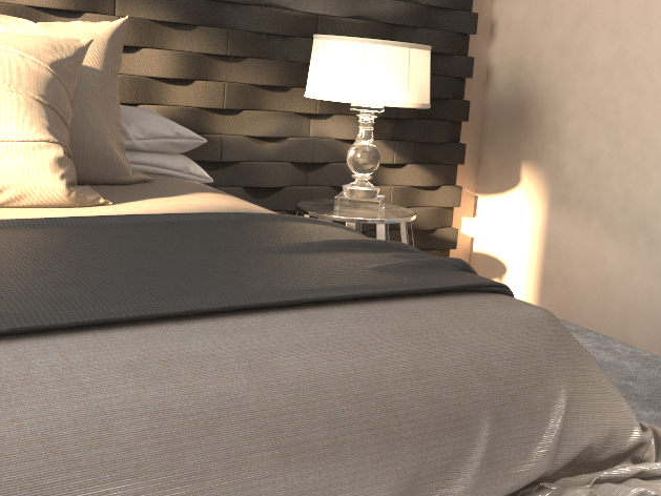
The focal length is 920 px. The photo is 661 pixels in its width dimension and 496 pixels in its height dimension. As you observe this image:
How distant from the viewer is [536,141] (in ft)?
13.2

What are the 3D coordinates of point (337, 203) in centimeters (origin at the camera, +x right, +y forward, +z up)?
(3, 343, 16)

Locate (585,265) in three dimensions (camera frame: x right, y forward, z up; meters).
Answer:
(1.07, 3.80, -0.08)

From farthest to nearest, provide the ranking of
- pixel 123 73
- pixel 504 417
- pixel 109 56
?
pixel 123 73, pixel 109 56, pixel 504 417

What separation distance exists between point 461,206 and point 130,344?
123 inches

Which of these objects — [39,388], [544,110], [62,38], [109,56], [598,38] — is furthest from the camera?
[544,110]

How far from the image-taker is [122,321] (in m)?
1.45

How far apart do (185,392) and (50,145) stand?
1058 millimetres

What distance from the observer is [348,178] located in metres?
3.90

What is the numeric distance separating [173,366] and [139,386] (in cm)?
7

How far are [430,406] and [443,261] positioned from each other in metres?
0.53

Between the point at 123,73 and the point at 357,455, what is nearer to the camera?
the point at 357,455

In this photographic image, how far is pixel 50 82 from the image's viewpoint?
2325mm

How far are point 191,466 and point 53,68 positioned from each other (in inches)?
54.2

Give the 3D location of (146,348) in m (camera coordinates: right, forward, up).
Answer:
(-0.26, 1.40, -0.14)

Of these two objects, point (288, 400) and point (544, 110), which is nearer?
point (288, 400)

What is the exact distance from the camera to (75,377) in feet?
4.29

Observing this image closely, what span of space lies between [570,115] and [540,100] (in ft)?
0.64

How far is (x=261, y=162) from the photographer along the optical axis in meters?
3.69

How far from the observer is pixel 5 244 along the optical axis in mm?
1774

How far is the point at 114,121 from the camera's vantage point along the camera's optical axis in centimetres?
266

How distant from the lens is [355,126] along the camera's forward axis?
3866 millimetres

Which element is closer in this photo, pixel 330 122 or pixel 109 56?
pixel 109 56
